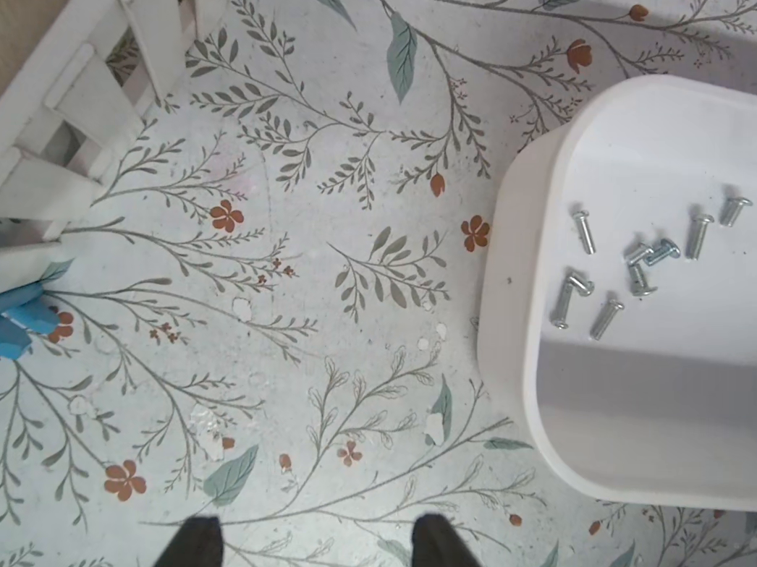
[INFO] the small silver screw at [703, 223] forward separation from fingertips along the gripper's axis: 7.3 inches
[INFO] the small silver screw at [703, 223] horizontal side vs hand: Right
